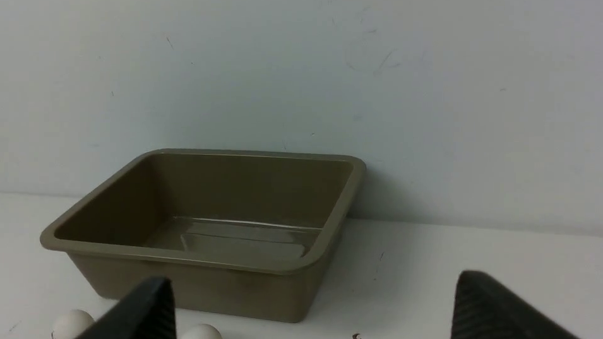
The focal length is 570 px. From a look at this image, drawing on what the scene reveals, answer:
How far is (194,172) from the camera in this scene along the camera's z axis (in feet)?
2.441

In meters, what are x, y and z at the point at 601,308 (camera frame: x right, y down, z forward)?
(0.285, 0.132, 0.551)

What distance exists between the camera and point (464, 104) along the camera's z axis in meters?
0.639

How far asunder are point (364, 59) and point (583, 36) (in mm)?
221

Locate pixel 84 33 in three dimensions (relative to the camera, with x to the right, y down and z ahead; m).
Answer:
(-0.278, -0.174, 0.733)

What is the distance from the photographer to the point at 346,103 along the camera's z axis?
0.678m

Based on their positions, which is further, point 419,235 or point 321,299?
point 419,235

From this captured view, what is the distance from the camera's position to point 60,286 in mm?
667

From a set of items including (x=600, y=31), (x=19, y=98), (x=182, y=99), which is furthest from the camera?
(x=19, y=98)

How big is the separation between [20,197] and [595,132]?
2.646 feet

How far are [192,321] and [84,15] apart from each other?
40.6 cm

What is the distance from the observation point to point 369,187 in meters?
0.724

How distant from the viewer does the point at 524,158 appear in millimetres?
650

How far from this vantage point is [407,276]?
622 millimetres

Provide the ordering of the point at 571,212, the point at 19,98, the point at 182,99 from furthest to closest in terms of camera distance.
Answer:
the point at 19,98, the point at 182,99, the point at 571,212

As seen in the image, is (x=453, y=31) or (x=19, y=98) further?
(x=19, y=98)

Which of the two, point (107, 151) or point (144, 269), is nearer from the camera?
point (144, 269)

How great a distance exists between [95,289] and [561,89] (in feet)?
1.793

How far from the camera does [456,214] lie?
70.7cm

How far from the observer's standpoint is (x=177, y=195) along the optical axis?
768 millimetres

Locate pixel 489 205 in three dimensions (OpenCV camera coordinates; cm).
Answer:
(22.5, 4.3, 68.9)

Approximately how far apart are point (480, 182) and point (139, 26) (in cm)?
45.4

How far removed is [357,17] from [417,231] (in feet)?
0.867
